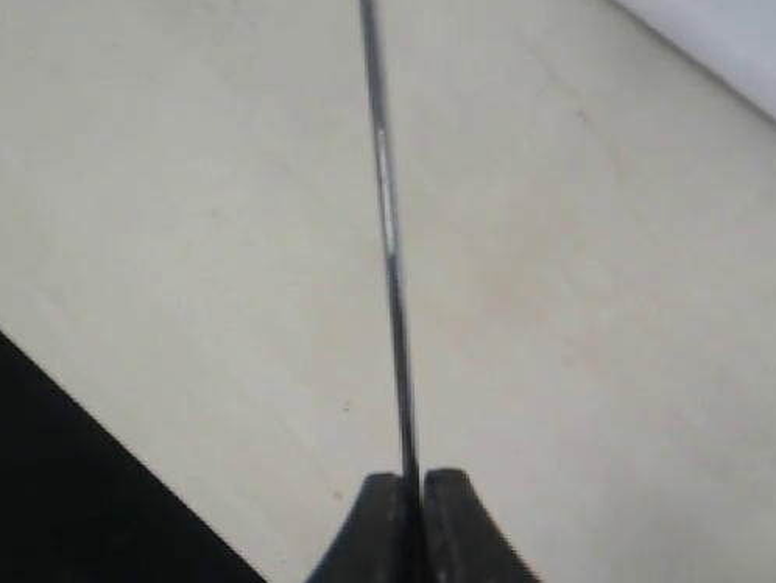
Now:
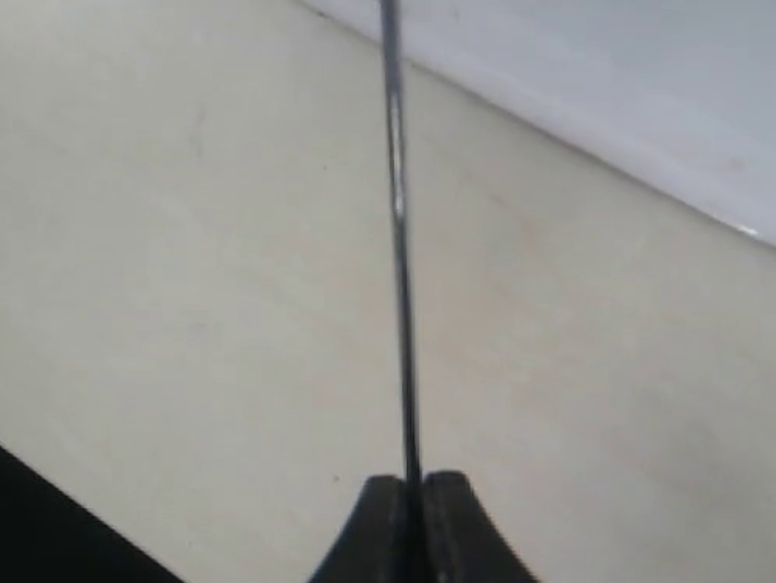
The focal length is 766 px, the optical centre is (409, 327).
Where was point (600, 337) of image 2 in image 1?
[684, 297]
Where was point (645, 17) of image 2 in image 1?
out of view
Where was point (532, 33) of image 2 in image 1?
out of view
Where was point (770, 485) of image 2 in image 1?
out of view
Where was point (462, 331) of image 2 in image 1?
[523, 265]
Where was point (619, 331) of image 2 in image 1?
[708, 293]
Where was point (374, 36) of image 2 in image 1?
out of view
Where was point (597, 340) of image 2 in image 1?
[680, 300]
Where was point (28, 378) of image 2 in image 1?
[25, 241]
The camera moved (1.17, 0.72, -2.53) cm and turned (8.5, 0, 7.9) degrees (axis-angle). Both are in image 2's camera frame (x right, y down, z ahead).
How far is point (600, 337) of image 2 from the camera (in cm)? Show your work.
Same point in image 1: (684, 297)
Lens distortion: small
Without the rotation = (684, 297) rotated by (-8.5, 0, -7.9) degrees = (686, 373)
Parallax in x = 686 − 600 = 86 px
Pixels from centre = 686 − 409 = 277 px
Depth = (focal length × move right − pixels from centre × move ahead) ÷ parallax = (766 × 1.17 − 277 × (-2.53)) ÷ 86 = (896.22 − (-700.81)) ÷ 86 = 1597.03 ÷ 86 = 18.6 cm
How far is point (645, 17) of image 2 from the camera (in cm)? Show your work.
Same point in image 1: out of view, so can't triangulate
Estimated depth ≈ 17.1 cm
